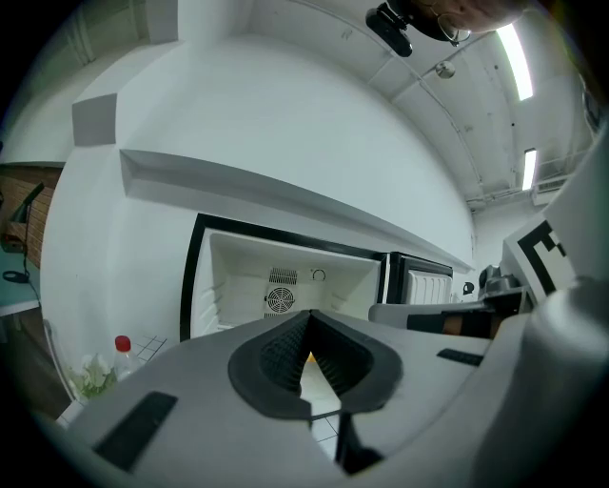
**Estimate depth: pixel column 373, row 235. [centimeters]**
Approximately 87.0 cm.

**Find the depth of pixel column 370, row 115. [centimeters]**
It's roughly 82.5 cm from the lens.

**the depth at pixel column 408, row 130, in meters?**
Depth: 1.118 m.

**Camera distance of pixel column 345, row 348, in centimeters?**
I'd say 6.9 cm.

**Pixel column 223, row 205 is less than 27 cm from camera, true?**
No

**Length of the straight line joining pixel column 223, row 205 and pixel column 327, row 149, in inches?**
roughly 20.9 in

